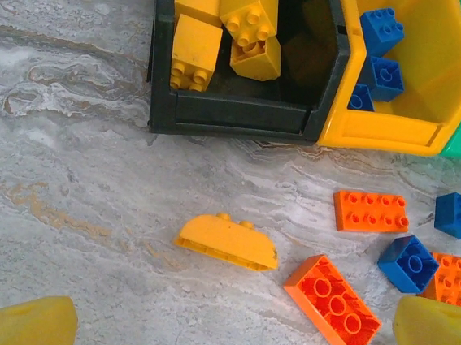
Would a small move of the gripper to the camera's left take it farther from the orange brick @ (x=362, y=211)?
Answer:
yes
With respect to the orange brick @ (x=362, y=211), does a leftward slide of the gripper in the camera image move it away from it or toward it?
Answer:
away from it
